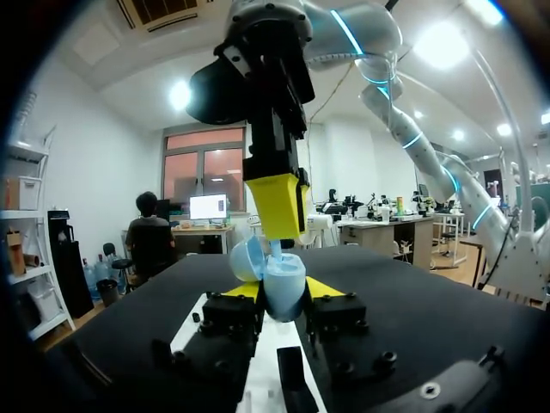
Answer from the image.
How far from the pale-blue earbud case at (x=279, y=277) is the small pale earbud at (x=275, y=249)?
0.019 meters

Of point (x=321, y=234) and the small pale earbud at (x=275, y=249), is the latter farther from the camera?
Options: Yes | No
No

I'd like the distance from the camera to the pale-blue earbud case at (x=279, y=277).
Options: 0.174 meters | 0.322 meters | 0.094 meters | 0.597 meters
0.094 meters

Is point (x=163, y=319) nearer the camera than point (x=164, y=178), or is it the reverse?
Options: point (x=163, y=319) | point (x=164, y=178)
point (x=163, y=319)

Which has the larger depth value, point (x=241, y=210) or point (x=295, y=97)?
Options: point (x=295, y=97) | point (x=241, y=210)
point (x=241, y=210)

which is deeper point (x=265, y=342) or point (x=363, y=171)
Options: point (x=363, y=171) | point (x=265, y=342)
point (x=363, y=171)

